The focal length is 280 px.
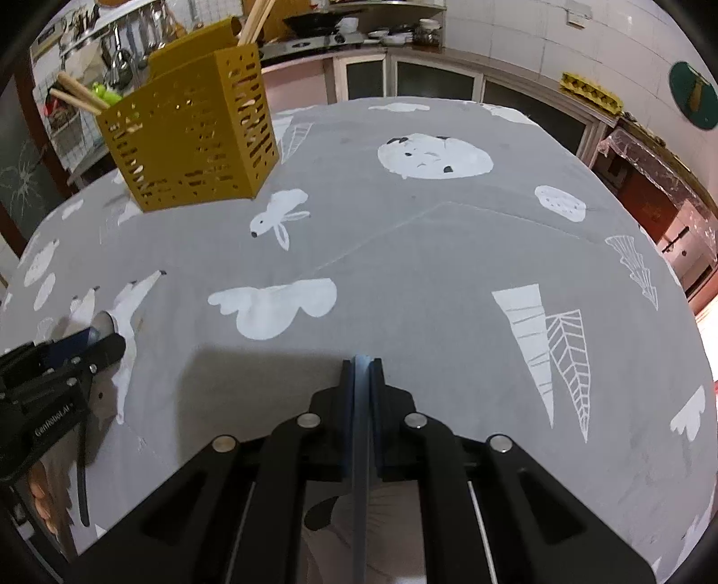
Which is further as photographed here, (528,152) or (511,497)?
(528,152)

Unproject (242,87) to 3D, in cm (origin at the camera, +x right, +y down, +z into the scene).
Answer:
(-9.1, -16.0, 15.4)

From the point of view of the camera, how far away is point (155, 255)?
7.13 inches

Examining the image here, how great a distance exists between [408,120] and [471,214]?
178mm

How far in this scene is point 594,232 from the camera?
17.3 cm

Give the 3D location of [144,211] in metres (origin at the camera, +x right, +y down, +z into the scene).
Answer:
(-0.235, -0.090, 0.223)

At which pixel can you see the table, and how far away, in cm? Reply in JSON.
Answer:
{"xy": [403, 269], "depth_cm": 15.9}

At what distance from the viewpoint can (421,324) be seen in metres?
0.14

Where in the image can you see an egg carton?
(590, 92)

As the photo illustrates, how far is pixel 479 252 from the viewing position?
164mm

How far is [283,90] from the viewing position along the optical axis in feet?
3.04

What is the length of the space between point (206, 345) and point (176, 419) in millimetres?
47

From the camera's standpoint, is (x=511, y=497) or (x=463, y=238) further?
(x=463, y=238)

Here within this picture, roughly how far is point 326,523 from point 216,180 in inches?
9.79

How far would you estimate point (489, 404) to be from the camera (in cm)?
11.2

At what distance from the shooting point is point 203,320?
0.479ft

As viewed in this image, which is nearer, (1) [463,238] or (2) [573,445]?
(2) [573,445]

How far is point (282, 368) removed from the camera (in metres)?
0.13

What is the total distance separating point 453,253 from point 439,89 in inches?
50.61
